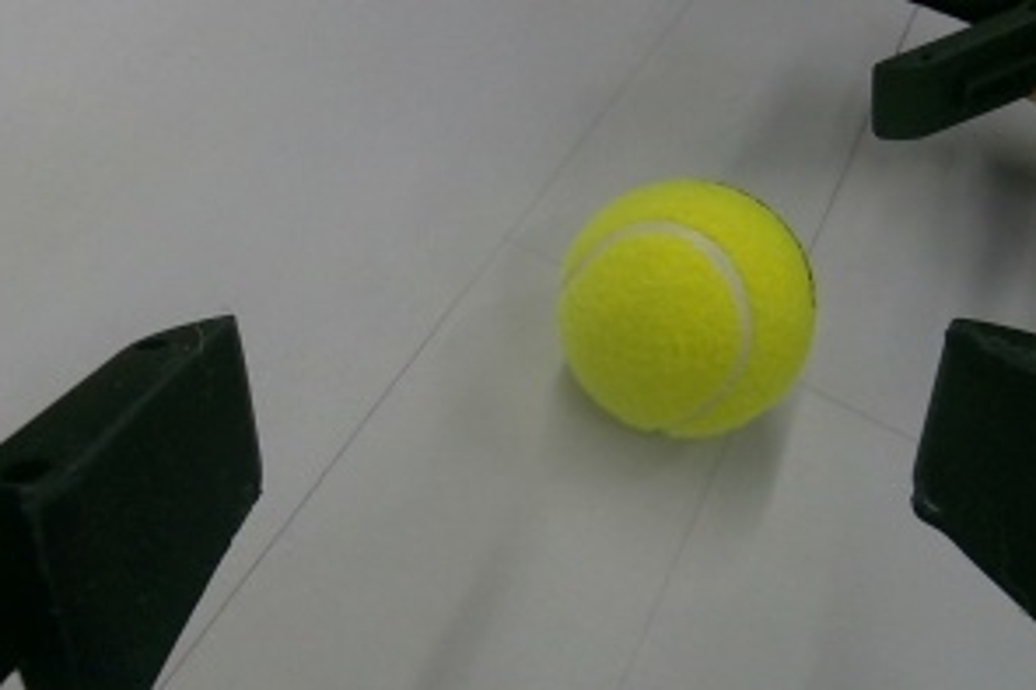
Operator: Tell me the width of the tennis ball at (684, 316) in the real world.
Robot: Roughly 6.2 centimeters
